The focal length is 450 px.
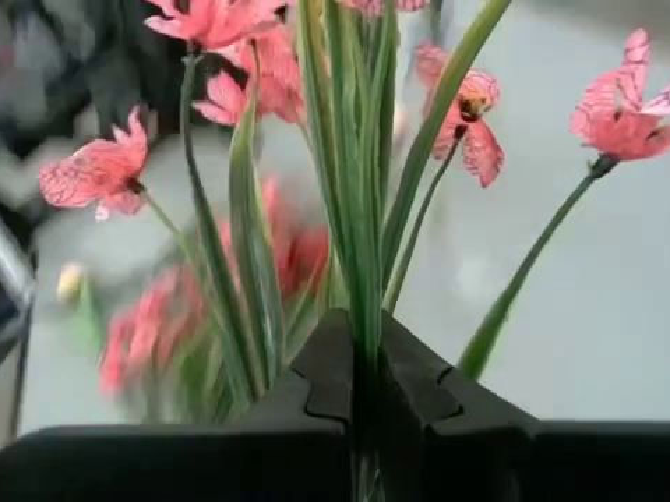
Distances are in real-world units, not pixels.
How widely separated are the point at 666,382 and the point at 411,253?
7.76 inches

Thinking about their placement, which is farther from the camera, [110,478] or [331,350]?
[331,350]

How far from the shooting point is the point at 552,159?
0.410 meters

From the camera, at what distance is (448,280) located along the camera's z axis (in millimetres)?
373

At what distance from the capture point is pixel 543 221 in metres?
0.376

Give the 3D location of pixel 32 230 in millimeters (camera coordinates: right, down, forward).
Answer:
(-445, -30, 642)

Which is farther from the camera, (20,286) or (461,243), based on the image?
(20,286)

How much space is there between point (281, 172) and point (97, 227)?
292 mm

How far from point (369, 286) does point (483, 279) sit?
0.289 metres

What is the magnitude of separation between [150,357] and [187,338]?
37mm

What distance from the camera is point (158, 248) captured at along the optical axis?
1.745ft

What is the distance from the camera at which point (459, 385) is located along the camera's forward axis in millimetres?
69

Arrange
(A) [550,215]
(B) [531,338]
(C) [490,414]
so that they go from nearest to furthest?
(C) [490,414], (B) [531,338], (A) [550,215]

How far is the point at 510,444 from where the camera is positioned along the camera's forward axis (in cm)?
4.0

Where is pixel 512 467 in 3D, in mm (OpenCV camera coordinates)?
(15, 19, 40)

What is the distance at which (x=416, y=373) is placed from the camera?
0.237 ft

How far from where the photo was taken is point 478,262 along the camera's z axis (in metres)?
0.373

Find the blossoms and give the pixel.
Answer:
[211,21]
